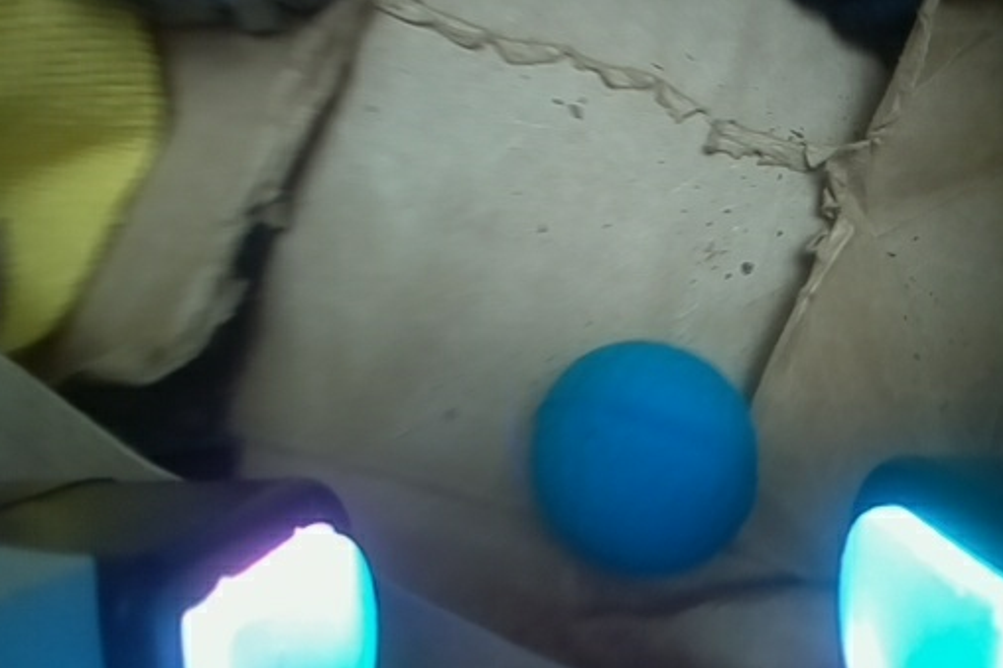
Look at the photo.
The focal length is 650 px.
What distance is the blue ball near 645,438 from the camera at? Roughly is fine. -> 10cm.
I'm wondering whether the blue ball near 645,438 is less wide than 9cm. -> Yes.
